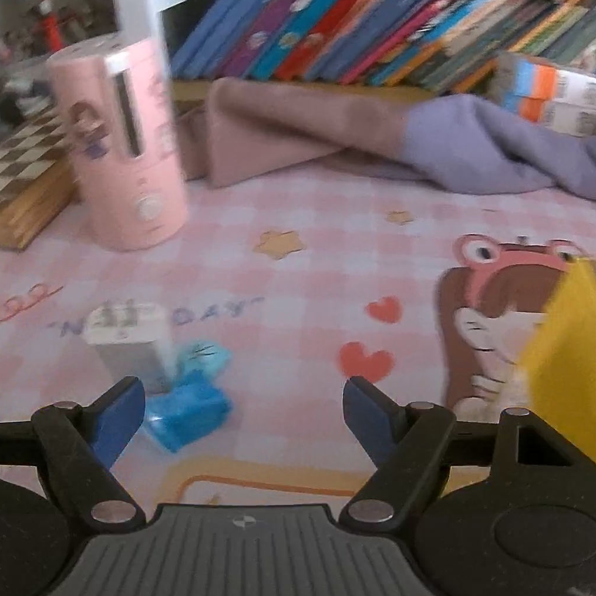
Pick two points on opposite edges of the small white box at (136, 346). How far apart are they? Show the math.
True size ≈ 4.3 cm
Edges: (98, 354), (173, 340)
Size in the image = sqrt((173 - 98)^2 + (354 - 340)^2) = 76 px
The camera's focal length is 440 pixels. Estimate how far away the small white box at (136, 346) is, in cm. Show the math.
Distance = focal length * true size / size in the image = 440 * 4.3 / 76 = 24.9 cm
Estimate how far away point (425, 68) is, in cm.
46.5
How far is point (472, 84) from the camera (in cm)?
44.1
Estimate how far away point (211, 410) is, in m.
0.226
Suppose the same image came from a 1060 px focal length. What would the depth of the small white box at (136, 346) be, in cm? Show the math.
Distance = focal length * true size / size in the image = 1060 * 4.3 / 76 = 60.0 cm
